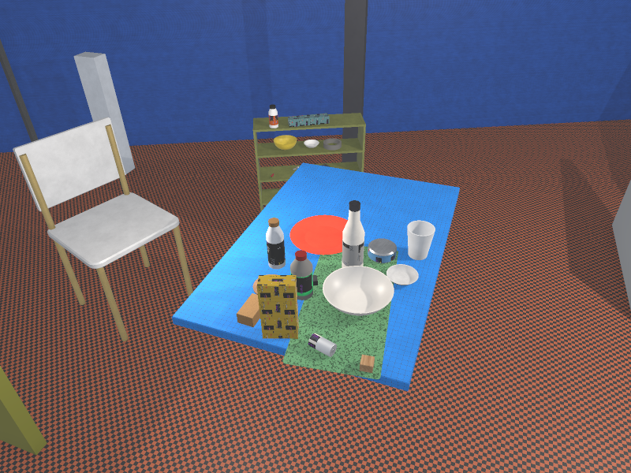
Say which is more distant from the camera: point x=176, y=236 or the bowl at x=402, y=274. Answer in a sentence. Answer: Point x=176, y=236 is deeper.
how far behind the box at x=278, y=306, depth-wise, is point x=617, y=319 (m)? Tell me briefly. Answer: Just about 1.15 meters.
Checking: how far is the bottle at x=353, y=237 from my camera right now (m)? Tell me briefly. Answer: Depth: 1.29 meters.
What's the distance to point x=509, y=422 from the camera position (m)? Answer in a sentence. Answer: The camera is 1.85 meters from point x=509, y=422.
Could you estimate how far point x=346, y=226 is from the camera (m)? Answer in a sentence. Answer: I'd estimate 1.29 meters.
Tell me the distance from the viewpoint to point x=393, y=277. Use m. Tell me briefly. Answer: 1.36 meters or so.
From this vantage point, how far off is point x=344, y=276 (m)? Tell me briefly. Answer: Estimated at 1.34 meters.
